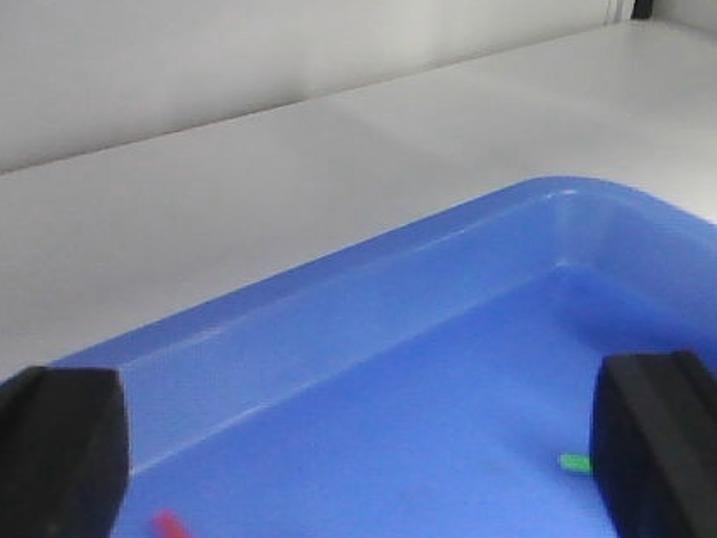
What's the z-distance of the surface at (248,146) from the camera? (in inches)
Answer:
16.9 in
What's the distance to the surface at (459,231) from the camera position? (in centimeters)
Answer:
30.8 cm
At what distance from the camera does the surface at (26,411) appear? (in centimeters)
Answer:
9.5 cm
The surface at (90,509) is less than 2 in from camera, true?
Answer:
no
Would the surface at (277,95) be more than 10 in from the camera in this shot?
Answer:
yes
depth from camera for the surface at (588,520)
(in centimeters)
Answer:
23.5 cm
